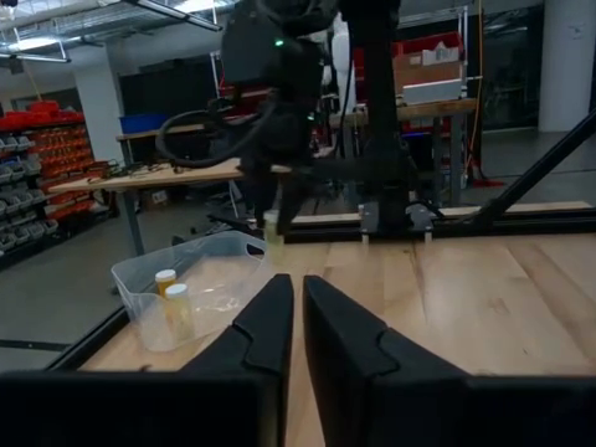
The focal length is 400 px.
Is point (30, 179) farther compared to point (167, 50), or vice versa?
point (167, 50)

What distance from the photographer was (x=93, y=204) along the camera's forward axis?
3508mm

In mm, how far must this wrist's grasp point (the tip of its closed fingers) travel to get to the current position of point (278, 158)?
358

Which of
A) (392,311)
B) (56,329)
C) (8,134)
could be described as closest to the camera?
(392,311)

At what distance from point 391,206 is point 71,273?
2.626 metres

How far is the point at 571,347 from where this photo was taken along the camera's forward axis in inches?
16.32

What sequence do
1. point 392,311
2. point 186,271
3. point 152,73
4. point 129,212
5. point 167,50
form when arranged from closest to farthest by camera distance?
point 392,311 < point 186,271 < point 129,212 < point 152,73 < point 167,50

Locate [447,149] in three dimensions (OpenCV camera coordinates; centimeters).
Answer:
(90.6, -45.0, 252.2)

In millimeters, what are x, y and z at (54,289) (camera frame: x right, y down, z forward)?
(-1555, 423, 2434)

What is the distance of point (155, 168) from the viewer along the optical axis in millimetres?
2432

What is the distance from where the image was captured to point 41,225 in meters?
3.051

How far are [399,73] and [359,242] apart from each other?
6.752ft

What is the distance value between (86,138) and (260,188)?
3640 mm

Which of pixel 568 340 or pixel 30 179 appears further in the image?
pixel 30 179

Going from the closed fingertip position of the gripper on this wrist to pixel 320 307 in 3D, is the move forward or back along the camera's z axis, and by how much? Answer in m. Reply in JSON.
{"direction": "back", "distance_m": 0.024}

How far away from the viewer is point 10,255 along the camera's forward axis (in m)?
2.799

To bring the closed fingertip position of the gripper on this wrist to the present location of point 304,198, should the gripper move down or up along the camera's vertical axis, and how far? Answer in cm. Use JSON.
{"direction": "up", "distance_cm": 4.9}

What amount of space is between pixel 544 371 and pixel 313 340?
0.383m

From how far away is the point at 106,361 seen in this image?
45.0 centimetres

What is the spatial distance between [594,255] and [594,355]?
27.3 cm

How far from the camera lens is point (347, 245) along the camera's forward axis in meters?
0.753

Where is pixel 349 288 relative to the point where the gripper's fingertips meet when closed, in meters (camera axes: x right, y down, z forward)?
(0.071, 0.073, 0.472)

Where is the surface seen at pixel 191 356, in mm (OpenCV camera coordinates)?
(-121, 152, 448)

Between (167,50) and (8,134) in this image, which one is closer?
(8,134)

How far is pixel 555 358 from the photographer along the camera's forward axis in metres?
0.402

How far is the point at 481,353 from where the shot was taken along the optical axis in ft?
1.366

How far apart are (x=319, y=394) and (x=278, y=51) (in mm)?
342
